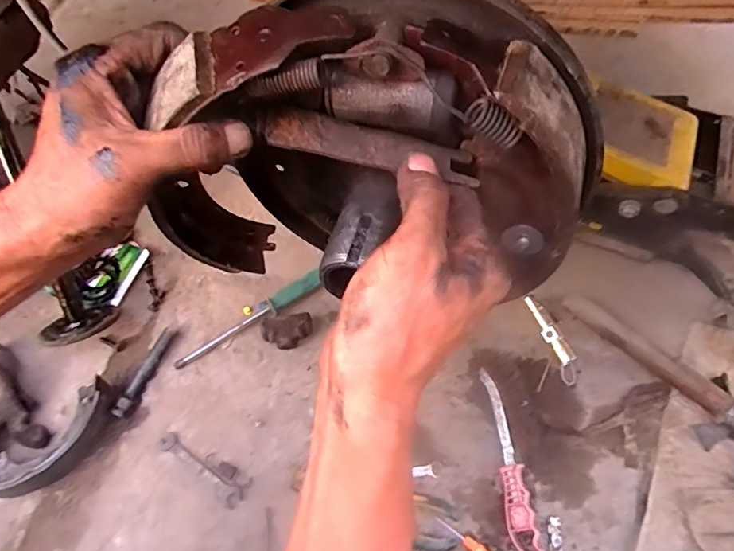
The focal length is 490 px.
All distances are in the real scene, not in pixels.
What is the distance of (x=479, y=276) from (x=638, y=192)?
512 mm

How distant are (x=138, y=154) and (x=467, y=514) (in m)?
0.56

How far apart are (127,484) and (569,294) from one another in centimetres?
63.5

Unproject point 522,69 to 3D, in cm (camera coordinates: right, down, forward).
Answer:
(7.0, -9.3, 22.1)

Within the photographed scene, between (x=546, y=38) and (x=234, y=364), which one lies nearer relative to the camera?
(x=546, y=38)

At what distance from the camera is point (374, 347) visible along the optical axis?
213 millimetres

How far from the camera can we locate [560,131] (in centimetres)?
22.9

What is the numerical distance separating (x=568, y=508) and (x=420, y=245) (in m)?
0.53

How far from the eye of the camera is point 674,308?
0.70m

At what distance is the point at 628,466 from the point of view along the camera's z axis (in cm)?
61.7

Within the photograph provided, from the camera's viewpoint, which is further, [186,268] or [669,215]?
[186,268]

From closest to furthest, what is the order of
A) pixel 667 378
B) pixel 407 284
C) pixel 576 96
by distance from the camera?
pixel 407 284
pixel 576 96
pixel 667 378

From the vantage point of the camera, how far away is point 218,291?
2.431ft

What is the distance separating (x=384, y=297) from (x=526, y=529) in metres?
0.49

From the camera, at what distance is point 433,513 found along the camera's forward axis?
0.59m

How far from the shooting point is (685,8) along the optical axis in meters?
0.27

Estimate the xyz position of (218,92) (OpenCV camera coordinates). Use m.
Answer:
(-0.068, -0.083, 0.218)

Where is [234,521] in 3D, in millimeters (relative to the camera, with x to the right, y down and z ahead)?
(-158, 292, 590)

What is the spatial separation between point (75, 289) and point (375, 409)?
67.3cm

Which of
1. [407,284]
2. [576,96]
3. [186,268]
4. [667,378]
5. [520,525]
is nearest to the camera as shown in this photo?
[407,284]

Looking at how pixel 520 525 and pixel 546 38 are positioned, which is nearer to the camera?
pixel 546 38

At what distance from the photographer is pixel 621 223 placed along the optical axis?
2.268 ft

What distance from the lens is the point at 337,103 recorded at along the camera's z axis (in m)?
0.25
